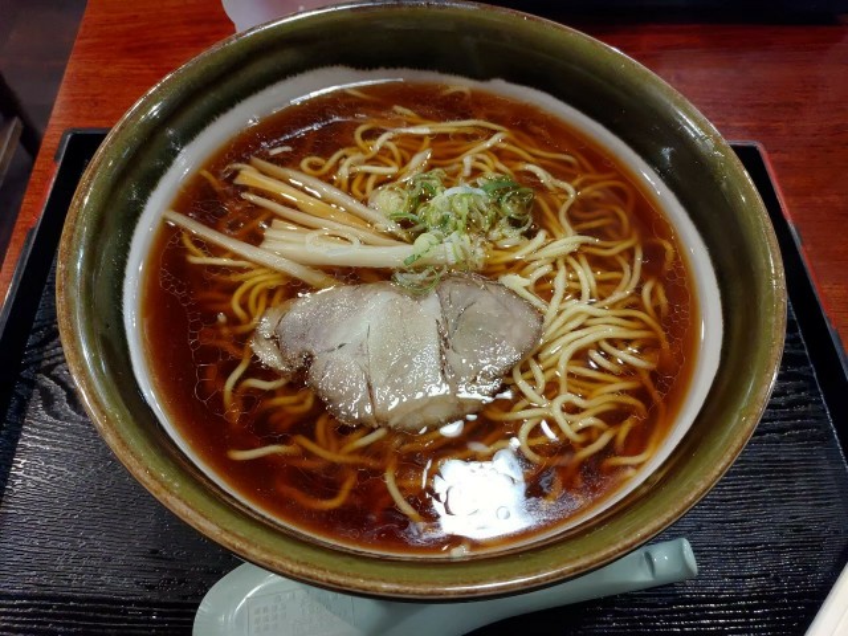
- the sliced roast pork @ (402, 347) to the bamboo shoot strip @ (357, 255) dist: 1.4 inches
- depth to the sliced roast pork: 10.3 inches
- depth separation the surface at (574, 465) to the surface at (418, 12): 1.5 inches
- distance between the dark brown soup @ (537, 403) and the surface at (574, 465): 0.8 inches
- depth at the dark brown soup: 10.3 inches
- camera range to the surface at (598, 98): 11.5 inches
